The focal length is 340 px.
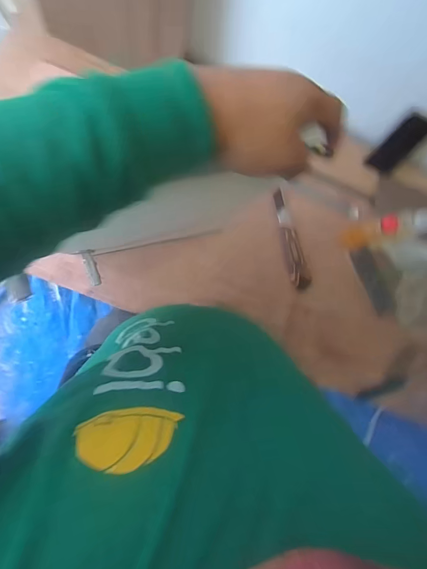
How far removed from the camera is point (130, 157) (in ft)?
0.640

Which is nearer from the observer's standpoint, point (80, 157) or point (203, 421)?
point (80, 157)

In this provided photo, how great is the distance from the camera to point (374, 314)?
83.4cm

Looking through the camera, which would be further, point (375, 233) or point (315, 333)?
point (315, 333)

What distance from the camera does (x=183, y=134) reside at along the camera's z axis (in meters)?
0.198

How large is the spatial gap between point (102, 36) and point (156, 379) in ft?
2.592

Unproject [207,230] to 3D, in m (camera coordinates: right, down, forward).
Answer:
(-0.015, -0.125, 0.789)

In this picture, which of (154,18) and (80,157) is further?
(154,18)

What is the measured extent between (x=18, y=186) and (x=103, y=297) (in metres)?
0.617

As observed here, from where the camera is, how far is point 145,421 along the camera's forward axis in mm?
213

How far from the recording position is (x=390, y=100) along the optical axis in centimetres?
76.5

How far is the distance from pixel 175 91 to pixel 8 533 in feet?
0.759

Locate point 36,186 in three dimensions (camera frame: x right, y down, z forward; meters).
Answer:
(-0.096, -0.053, 0.184)

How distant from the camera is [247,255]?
801 mm

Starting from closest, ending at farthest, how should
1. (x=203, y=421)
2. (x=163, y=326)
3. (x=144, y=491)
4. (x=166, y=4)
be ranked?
1. (x=144, y=491)
2. (x=203, y=421)
3. (x=163, y=326)
4. (x=166, y=4)

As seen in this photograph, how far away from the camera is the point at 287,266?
0.810 meters

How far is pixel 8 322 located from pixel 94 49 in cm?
107.7

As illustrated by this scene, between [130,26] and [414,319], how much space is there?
91.9 centimetres

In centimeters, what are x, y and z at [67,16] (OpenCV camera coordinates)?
(-30.7, -56.2, 71.2)

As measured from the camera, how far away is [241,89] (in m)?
0.213

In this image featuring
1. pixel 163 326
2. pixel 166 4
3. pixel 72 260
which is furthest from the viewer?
pixel 72 260

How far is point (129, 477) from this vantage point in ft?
0.584

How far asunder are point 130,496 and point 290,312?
2.235 ft
